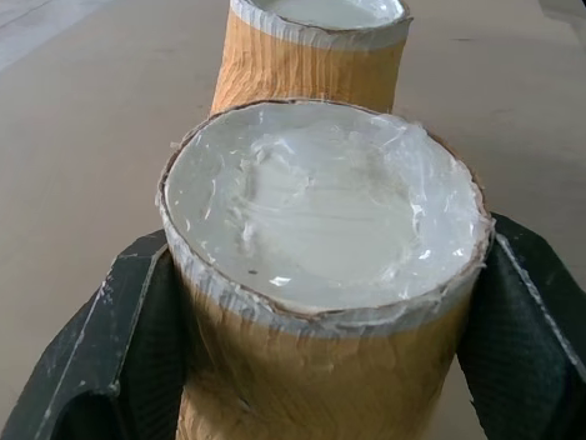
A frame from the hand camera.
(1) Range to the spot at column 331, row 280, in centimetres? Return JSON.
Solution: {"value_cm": 7.0}
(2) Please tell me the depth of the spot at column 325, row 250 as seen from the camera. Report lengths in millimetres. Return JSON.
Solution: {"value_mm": 75}
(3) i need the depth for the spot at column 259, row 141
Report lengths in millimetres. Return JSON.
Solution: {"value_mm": 95}
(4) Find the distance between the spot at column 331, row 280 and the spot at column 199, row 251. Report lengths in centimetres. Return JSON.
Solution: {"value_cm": 1.9}
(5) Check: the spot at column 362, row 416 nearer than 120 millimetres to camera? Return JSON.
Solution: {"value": true}
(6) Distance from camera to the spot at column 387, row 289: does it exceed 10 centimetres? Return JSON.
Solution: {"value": false}
